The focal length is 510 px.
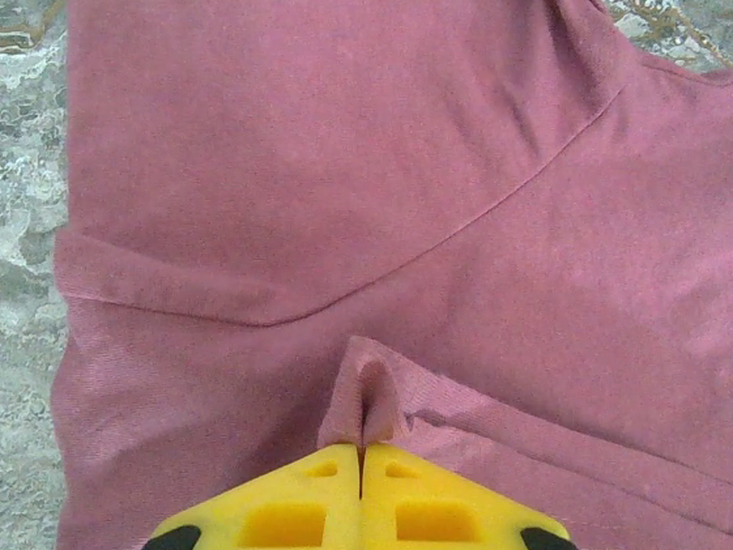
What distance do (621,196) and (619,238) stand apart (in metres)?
0.013

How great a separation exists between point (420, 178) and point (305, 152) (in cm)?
3.5

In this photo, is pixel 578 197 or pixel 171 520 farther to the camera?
pixel 578 197

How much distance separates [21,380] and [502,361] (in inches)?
5.41

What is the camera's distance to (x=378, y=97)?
0.510 ft

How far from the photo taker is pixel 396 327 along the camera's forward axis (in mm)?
143

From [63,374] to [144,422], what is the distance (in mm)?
26

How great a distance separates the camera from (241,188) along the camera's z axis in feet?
0.490

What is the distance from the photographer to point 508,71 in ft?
0.518

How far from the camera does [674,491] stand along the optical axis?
0.141 metres

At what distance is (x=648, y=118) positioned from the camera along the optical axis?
158mm

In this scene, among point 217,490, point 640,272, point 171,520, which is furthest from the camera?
point 640,272

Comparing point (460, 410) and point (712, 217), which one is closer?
point (460, 410)

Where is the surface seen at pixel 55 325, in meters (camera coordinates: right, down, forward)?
(-0.090, 0.015, 0.145)

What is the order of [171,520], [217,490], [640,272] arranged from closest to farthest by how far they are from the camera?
1. [171,520]
2. [217,490]
3. [640,272]

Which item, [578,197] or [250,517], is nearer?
[250,517]

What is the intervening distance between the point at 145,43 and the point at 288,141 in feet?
0.177

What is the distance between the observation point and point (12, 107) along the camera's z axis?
15.1 centimetres

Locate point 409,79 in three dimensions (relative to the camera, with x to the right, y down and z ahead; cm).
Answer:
(1.3, -5.9, 15.7)

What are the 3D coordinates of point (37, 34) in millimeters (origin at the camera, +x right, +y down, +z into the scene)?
(-101, -74, 154)

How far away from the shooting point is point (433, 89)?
15.6 centimetres

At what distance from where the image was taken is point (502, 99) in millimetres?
157
